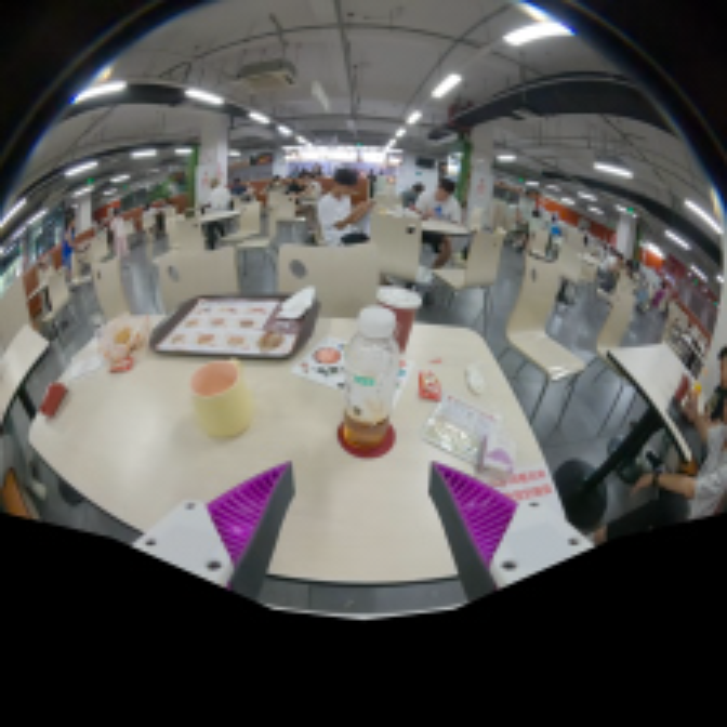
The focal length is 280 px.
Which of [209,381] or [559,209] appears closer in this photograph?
[209,381]

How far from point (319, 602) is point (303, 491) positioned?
822 millimetres

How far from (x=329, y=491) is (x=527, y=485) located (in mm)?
303

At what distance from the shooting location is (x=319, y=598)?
29.93 inches

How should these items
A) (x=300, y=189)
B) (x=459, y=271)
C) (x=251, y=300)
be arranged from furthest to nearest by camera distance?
(x=300, y=189), (x=459, y=271), (x=251, y=300)

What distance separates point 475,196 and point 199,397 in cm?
709.3

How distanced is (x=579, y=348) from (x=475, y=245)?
5.765 ft

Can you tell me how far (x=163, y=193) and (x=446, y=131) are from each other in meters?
7.580

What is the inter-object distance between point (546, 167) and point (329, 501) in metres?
8.487

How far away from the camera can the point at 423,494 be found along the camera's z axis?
354 millimetres

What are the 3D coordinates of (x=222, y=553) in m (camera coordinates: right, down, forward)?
(-0.042, 0.057, 0.061)

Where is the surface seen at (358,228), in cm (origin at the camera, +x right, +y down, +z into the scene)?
(-5.2, -130.7, 256.3)

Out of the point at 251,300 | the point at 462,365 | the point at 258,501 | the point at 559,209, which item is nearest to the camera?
the point at 258,501

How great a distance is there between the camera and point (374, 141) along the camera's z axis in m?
5.848

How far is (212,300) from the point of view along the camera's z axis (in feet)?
2.522

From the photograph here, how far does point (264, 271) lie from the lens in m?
3.169

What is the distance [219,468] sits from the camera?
353mm

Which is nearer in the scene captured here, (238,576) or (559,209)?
(238,576)

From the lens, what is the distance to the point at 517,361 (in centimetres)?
201.3

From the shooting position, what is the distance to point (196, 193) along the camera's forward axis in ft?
17.382

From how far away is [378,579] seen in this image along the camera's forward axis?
0.833ft

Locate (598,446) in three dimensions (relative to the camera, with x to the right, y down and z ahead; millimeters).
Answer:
(1559, 555, 1313)

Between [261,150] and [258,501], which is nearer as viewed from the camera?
[258,501]
